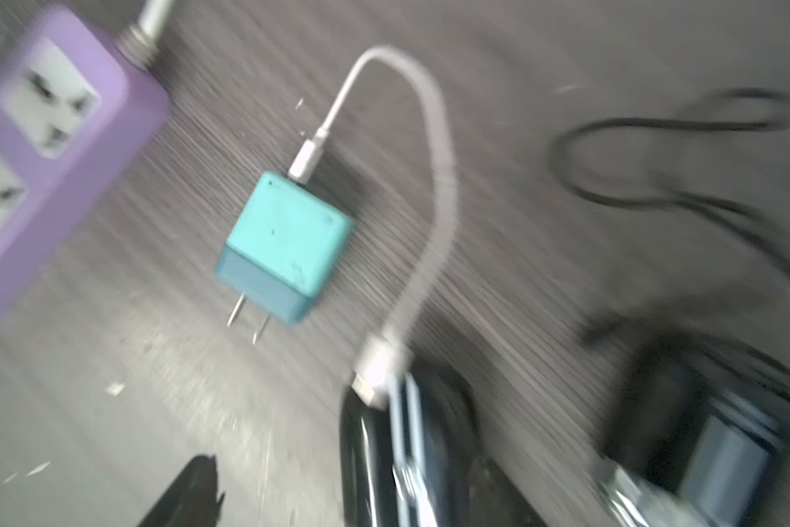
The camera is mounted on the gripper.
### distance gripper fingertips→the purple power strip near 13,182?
The fingertips are 7.2 in from the purple power strip near 13,182.

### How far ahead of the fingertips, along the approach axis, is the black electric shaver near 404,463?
1.6 in in the pointing direction.

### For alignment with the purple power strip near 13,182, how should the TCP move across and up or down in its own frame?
The in-plane displacement from the gripper axis to the purple power strip near 13,182 amounts to 5.8 in left and 0.9 in up.

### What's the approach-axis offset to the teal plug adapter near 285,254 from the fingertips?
Roughly 3.0 in ahead of the tips.

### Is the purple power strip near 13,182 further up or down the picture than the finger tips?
In the picture, the purple power strip near 13,182 appears further up.

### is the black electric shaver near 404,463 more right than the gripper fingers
Yes

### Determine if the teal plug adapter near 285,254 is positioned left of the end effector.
Yes

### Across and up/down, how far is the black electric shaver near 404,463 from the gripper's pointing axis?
Aligning the claw with the black electric shaver near 404,463 in the gripper frame takes 0.6 in right and 1.9 in down.

